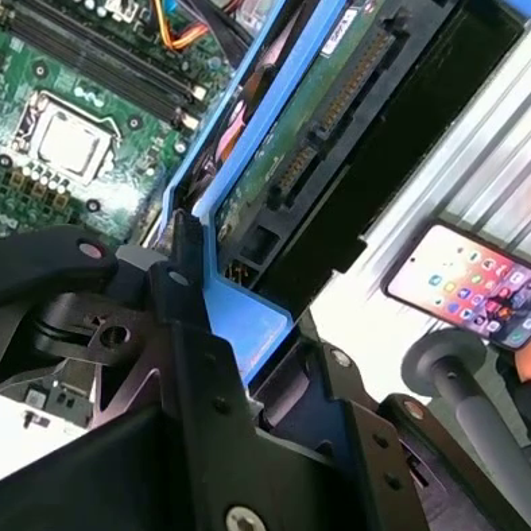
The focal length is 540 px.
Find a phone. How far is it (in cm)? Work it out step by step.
Position in the image: (450, 275)
Opposite edges: (459, 328), (496, 249)
Size in the image = sqrt((496 - 459)^2 + (328 - 249)^2) = 87 px
Real size ≈ 8.1 cm
Depth = focal length * real size / size in the image = 540 * 8.1 / 87 = 50.3 cm
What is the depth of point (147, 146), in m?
0.403
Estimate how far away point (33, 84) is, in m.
0.381
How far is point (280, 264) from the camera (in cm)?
13.6
